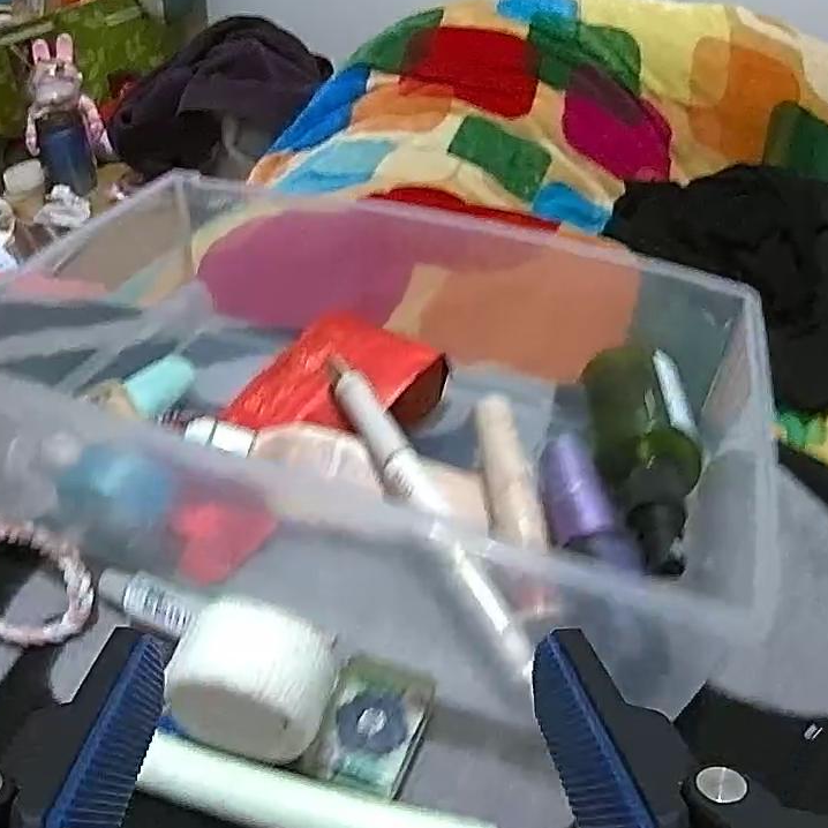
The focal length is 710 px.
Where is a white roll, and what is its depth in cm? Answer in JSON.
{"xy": [254, 683], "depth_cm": 15.2}
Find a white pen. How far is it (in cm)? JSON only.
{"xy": [386, 441], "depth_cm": 23.2}
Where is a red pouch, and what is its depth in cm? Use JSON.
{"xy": [309, 369], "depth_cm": 27.3}
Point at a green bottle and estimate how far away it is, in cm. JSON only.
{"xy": [640, 441], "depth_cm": 22.1}
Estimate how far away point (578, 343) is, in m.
0.27
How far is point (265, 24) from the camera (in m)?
0.96
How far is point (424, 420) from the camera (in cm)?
28.6
